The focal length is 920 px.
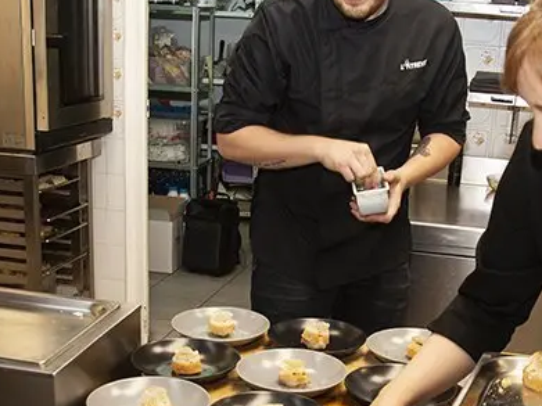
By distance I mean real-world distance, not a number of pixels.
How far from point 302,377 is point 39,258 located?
2075 mm

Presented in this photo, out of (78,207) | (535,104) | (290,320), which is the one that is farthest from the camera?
(78,207)

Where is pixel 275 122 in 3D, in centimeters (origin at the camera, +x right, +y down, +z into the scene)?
(1, -22, 253)

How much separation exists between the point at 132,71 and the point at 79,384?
251 cm

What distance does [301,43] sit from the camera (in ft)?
7.93

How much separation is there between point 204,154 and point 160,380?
4.47m

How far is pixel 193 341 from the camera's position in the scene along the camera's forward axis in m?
2.03

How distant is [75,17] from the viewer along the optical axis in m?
3.69

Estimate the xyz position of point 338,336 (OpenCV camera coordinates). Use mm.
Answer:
(157, 307, 2105)

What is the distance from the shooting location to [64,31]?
3.62 metres

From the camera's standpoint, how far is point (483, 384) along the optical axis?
5.20ft

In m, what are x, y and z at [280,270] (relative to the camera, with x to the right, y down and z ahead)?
(0.03, 0.18, 2.49)

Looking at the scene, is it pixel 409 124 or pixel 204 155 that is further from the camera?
pixel 204 155

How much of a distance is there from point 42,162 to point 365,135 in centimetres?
160

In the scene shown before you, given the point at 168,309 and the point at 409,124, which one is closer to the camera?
the point at 409,124

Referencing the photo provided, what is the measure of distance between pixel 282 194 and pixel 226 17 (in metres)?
3.70

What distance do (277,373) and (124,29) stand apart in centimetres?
241

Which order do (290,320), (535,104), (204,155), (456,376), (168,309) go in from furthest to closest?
(204,155) → (168,309) → (290,320) → (456,376) → (535,104)

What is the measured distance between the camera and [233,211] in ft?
18.0

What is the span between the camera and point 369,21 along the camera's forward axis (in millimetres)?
2409

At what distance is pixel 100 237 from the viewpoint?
4.18 metres

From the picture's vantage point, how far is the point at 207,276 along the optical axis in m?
5.45

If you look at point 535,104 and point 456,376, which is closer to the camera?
point 535,104
